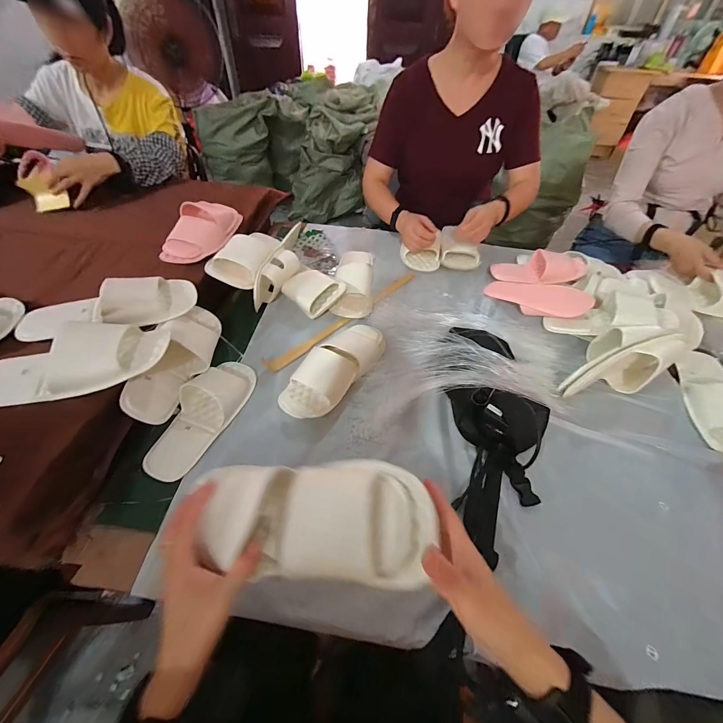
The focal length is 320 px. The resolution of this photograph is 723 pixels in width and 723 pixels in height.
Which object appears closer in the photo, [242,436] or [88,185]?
[242,436]

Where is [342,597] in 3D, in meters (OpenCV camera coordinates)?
(-0.024, 0.295, 0.400)

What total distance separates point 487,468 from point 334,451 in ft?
0.81

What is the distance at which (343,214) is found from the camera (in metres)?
2.42

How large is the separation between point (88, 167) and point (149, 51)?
130.1 centimetres

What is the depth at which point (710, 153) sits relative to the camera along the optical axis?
92.7cm

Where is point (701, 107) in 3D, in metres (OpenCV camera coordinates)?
(0.928, -0.693, 0.875)

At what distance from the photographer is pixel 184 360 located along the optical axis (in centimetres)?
57.7

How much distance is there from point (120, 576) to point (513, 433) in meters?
0.59

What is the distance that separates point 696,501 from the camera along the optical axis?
509 millimetres

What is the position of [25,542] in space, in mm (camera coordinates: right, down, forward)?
(-393, 212, 376)

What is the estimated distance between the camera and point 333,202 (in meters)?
2.30

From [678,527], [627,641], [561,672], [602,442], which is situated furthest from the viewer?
[602,442]

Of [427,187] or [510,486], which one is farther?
[427,187]

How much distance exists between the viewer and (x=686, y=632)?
1.322ft

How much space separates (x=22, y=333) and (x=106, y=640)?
934 mm

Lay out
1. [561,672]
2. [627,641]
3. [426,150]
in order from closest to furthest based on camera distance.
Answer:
[561,672], [627,641], [426,150]

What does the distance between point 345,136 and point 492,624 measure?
2.45 m

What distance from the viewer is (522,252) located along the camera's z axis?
0.94 meters

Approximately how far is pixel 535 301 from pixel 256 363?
2.178ft

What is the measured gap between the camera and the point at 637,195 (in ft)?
3.20

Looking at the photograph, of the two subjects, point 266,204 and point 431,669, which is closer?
point 431,669

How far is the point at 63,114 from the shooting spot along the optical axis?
98.3cm
